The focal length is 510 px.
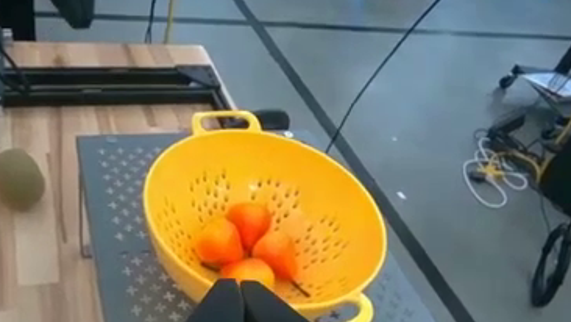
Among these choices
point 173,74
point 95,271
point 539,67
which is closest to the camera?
point 95,271

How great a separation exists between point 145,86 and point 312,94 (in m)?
1.974

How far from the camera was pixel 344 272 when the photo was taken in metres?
0.332

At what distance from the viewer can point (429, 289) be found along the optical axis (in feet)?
6.037

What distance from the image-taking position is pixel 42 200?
55.0cm

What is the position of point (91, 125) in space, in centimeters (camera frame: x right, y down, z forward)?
(-27.0, -5.0, 68.0)

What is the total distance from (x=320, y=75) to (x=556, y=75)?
137.3cm

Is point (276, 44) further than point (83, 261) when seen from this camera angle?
Yes

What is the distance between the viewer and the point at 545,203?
2.459 m

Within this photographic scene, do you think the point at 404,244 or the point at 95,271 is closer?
the point at 95,271

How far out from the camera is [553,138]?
2784mm

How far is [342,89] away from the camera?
9.282 feet

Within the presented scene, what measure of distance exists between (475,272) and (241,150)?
1801 mm

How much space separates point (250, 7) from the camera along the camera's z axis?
11.088 feet

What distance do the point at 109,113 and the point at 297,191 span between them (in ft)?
1.418

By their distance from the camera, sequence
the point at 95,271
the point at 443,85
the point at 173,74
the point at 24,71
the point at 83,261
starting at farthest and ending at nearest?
the point at 443,85
the point at 173,74
the point at 24,71
the point at 83,261
the point at 95,271

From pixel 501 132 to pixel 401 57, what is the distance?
82.5 centimetres

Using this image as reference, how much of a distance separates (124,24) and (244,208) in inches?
106.64

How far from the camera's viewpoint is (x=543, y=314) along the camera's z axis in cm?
190.1

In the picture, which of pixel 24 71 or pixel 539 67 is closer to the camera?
pixel 24 71

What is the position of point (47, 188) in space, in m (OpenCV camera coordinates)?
(-0.283, 0.031, 0.568)

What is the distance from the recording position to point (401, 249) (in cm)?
196.9

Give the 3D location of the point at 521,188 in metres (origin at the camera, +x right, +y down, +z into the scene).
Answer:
(1.052, 0.133, 2.501)
